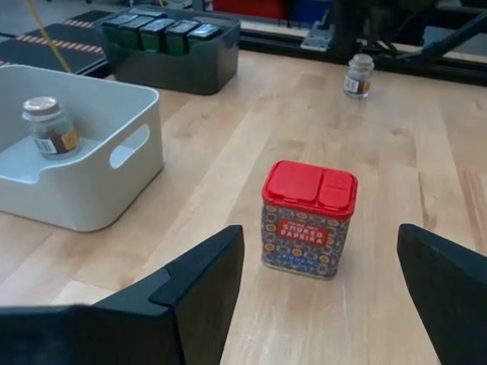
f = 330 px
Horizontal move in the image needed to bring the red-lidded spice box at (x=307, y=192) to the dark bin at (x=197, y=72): left.
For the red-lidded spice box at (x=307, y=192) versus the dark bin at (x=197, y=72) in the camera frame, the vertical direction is down.
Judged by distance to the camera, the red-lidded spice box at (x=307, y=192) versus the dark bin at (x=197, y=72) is closer.
